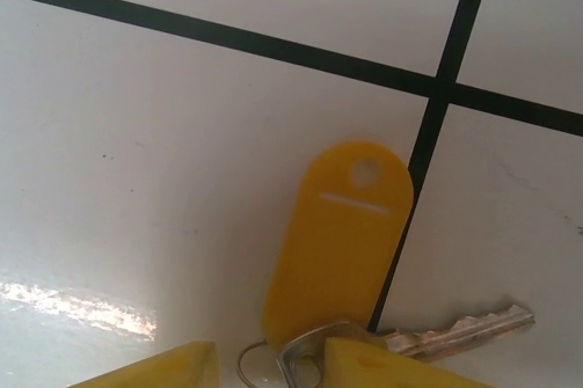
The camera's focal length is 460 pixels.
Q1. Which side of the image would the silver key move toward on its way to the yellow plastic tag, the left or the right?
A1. left

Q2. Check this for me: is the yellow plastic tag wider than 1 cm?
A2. yes

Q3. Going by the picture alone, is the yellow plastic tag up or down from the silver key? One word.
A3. up

